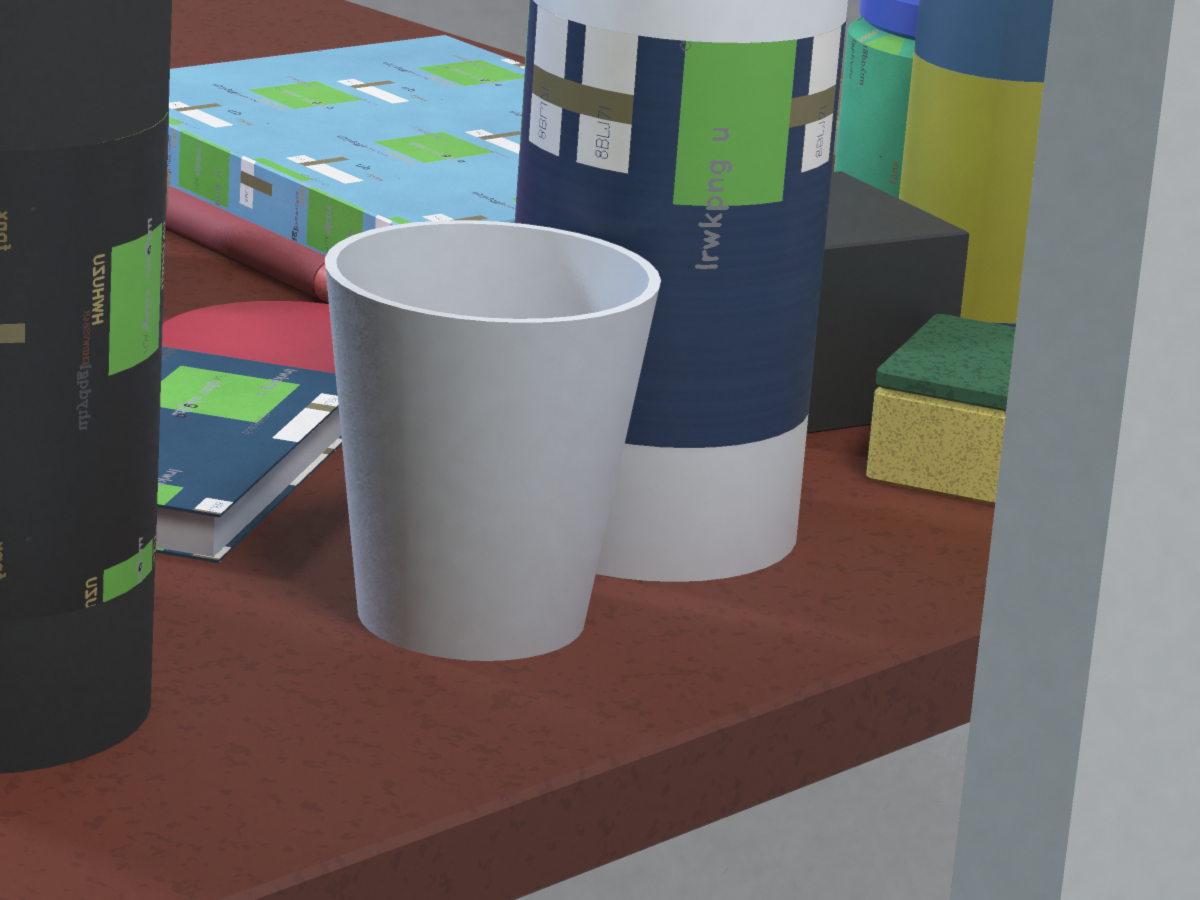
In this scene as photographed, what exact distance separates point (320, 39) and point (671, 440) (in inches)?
24.40

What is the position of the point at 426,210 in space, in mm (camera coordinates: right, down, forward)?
(-59, -82, 1233)

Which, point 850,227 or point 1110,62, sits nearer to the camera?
point 1110,62

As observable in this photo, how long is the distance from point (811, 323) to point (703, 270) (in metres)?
0.048

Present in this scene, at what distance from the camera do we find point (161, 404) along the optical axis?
107.7cm

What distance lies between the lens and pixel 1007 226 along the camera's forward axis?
1.198 m

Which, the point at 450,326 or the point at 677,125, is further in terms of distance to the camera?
the point at 677,125

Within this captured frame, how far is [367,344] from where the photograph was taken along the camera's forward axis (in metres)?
0.922

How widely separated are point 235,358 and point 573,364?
0.231 meters

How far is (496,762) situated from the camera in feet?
2.928

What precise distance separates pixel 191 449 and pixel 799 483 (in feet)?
0.576

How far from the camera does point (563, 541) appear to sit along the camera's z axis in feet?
3.094

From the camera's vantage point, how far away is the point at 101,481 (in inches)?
33.70

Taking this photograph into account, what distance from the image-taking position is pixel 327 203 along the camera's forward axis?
4.084 feet

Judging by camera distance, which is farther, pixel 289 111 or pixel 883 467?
pixel 289 111

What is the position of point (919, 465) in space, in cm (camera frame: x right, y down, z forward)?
(9.6, 0.5, 109.0)

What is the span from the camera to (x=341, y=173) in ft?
4.163
